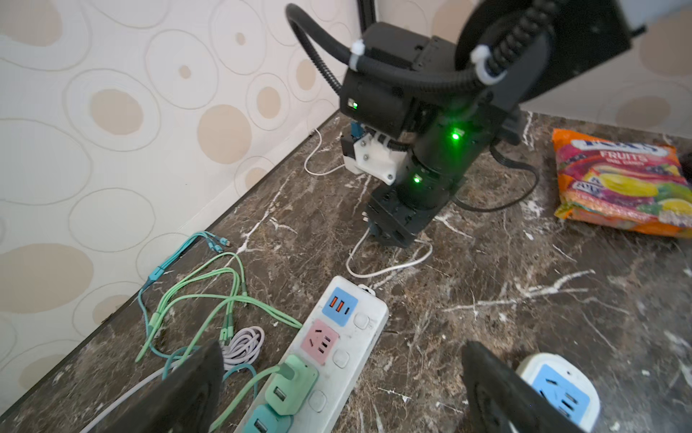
the plug seen at [287, 391] target offset from the jaw tips = 1.9 inches left, 5.3 inches down and 2.5 inches forward
the long power strip fingertip range = 7.5 inches
